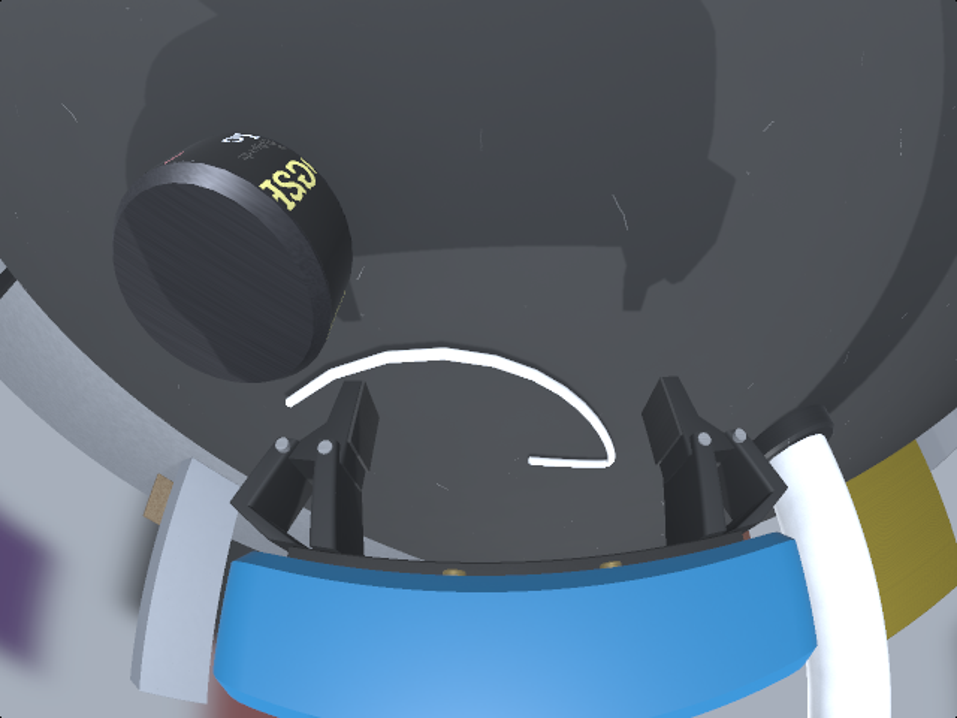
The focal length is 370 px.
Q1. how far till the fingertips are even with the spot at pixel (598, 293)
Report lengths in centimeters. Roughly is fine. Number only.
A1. 3

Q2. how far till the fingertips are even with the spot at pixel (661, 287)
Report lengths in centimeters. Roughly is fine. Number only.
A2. 4

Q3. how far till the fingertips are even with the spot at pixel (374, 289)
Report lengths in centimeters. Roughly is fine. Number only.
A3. 3

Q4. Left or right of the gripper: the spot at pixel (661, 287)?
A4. right

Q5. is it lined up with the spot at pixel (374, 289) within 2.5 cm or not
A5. No

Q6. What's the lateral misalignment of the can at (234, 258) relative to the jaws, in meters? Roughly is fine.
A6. left by 0.08

